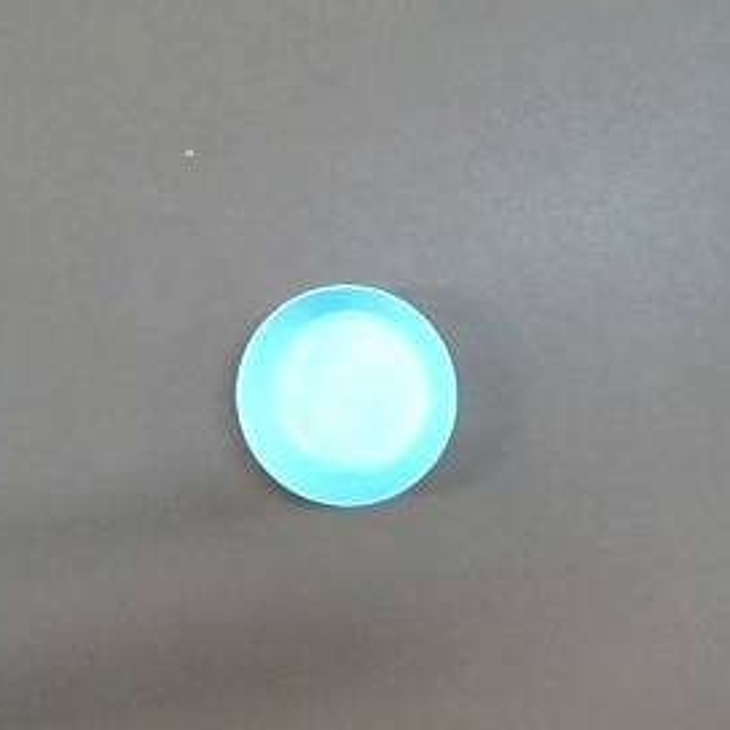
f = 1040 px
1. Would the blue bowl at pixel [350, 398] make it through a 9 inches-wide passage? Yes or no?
yes
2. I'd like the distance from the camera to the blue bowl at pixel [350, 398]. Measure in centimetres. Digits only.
60.6
